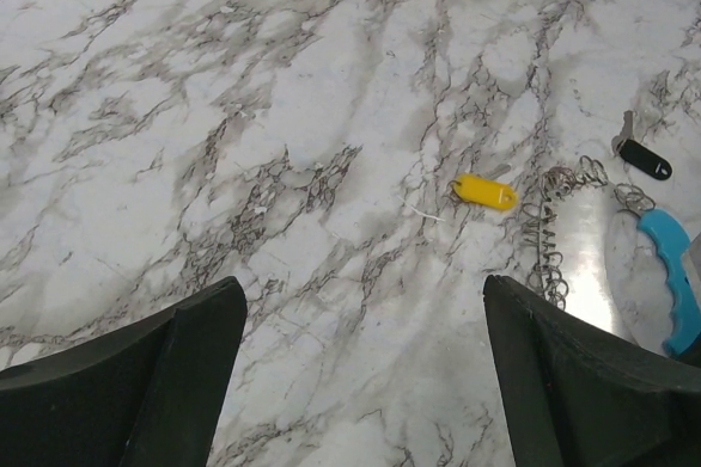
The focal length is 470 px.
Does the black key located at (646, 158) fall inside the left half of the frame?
no

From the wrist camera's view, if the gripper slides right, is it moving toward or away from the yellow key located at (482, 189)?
toward

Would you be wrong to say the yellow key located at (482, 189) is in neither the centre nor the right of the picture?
yes

